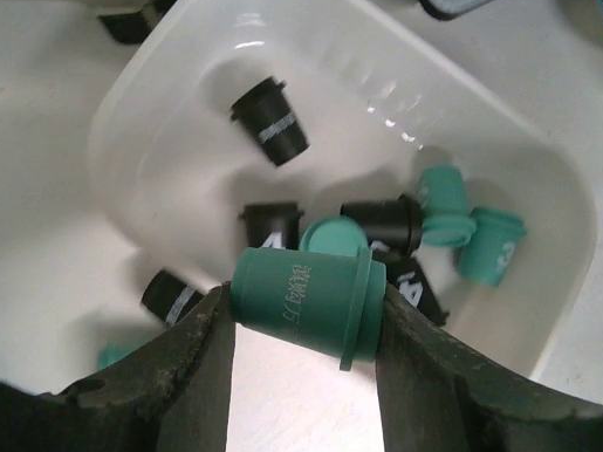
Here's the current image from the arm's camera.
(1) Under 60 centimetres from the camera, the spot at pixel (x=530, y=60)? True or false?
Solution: True
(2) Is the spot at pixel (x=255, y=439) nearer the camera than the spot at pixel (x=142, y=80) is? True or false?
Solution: False
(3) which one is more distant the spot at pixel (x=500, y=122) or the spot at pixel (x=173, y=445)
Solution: The spot at pixel (x=500, y=122)
